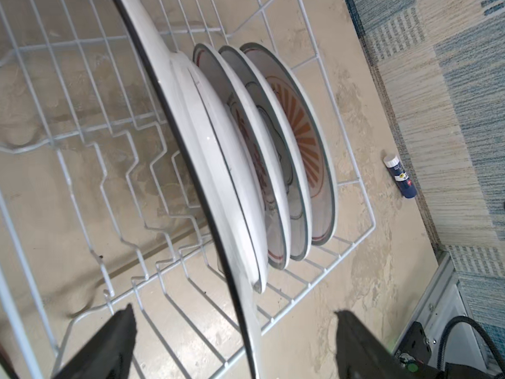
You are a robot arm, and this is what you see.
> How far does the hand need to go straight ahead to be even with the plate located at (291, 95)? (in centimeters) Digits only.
15.1
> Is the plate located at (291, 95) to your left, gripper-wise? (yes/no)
no
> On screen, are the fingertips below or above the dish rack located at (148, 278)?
below
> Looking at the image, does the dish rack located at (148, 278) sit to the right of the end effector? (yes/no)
no
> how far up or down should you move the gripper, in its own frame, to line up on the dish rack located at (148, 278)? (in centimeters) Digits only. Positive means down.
14.5
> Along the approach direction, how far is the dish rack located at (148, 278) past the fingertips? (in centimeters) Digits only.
15.6
